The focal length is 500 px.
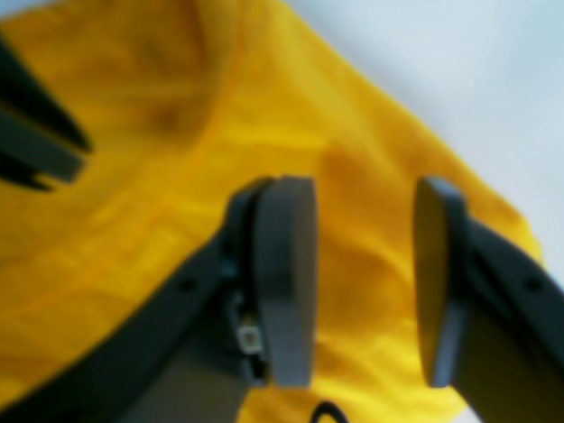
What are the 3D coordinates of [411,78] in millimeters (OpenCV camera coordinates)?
(57, -58, 211)

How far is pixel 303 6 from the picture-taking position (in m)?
0.218

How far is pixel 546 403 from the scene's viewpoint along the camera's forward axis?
60mm

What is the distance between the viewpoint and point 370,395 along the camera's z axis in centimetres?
18.6

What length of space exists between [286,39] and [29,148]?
3.95 inches

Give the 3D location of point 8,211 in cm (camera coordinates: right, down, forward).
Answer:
(-9.9, 0.1, 20.1)

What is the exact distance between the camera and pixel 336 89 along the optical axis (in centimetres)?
20.3

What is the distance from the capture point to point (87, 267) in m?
0.202

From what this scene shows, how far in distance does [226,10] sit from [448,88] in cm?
9.5

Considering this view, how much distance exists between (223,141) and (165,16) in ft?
0.183

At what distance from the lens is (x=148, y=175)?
201 mm

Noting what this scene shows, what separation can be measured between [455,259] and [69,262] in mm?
161

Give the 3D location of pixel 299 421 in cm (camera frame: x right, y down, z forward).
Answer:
(0.7, 8.1, 18.8)

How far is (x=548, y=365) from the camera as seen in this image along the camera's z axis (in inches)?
2.31

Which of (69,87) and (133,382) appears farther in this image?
(69,87)

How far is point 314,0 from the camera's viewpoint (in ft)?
0.717

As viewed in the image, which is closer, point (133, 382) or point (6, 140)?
point (133, 382)

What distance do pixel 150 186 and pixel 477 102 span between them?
14.0cm

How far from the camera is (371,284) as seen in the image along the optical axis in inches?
7.29

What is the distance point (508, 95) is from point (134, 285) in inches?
6.85
